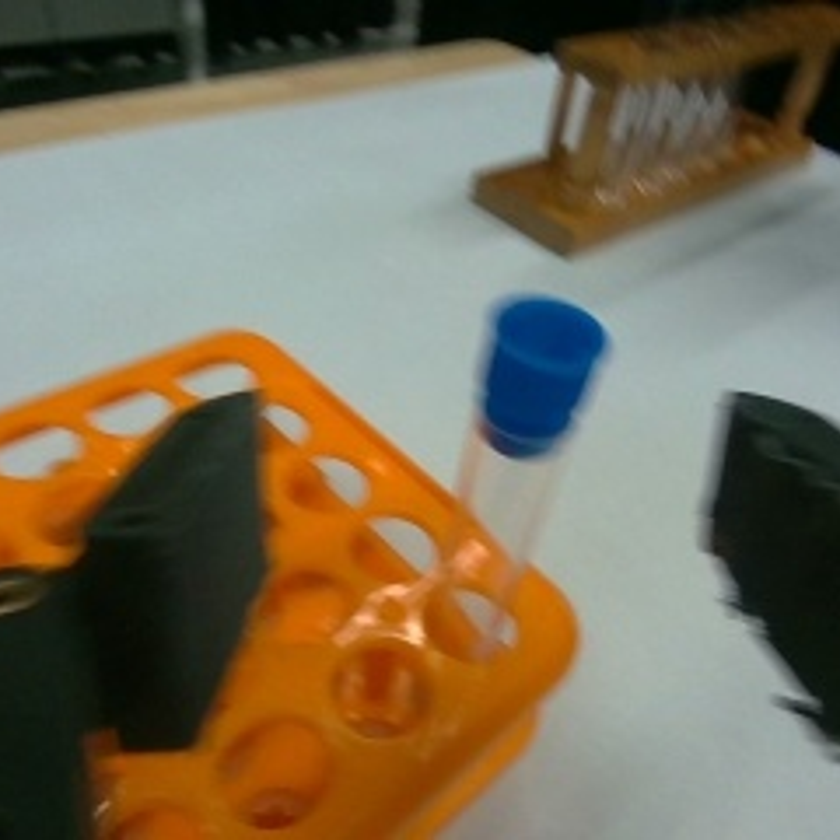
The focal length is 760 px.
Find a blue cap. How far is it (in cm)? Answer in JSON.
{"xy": [547, 330], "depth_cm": 10.5}
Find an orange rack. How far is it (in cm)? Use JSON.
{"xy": [365, 726], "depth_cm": 13.1}
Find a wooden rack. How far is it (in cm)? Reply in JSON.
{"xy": [652, 148], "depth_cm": 37.8}
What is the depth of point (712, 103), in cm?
40.0
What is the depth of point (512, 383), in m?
0.100
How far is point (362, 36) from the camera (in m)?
2.507
